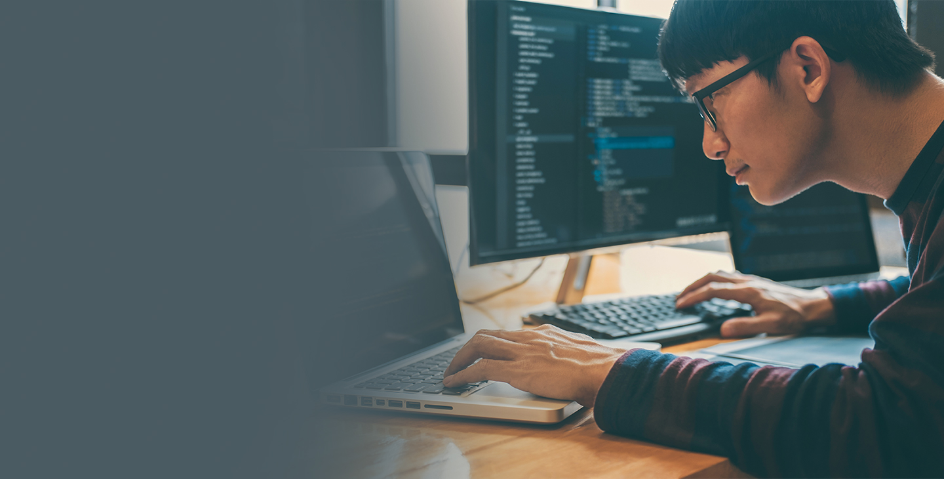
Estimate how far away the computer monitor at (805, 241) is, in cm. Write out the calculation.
Edges: (729, 237), (874, 237)
Actual span ≈ 28.3 cm
Span in pixels = 874 - 729 = 145 px
Focal length ≈ 600 px
Distance = focal length × actual span / span in pixels = 600 × 28.3 / 145 = 117.1 cm
